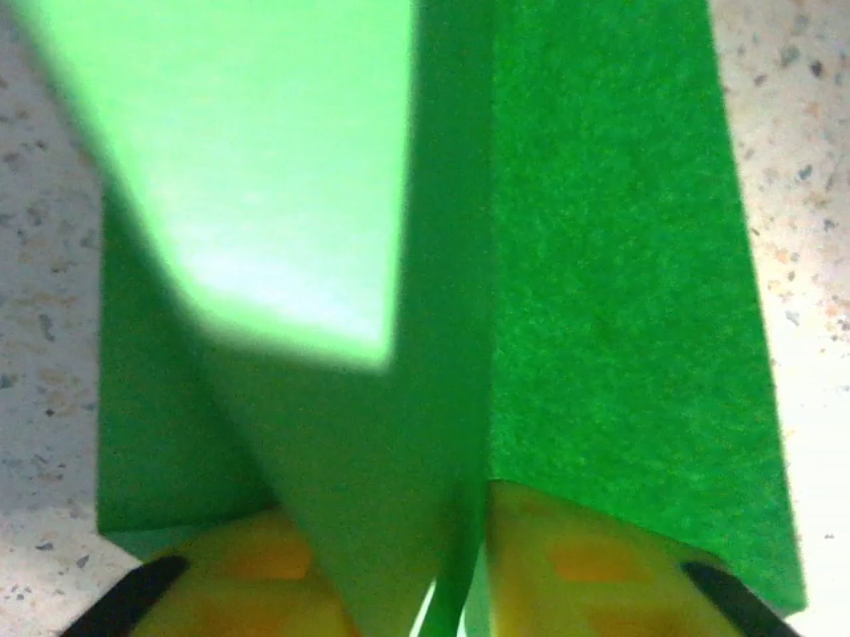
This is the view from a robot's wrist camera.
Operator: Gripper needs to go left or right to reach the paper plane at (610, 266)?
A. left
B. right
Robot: B
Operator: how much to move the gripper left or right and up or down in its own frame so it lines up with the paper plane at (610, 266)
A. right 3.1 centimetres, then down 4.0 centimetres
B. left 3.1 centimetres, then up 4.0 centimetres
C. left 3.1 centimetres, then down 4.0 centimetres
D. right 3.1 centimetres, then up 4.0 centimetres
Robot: D
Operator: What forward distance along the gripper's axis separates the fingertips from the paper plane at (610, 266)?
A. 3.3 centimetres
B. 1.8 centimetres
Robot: B
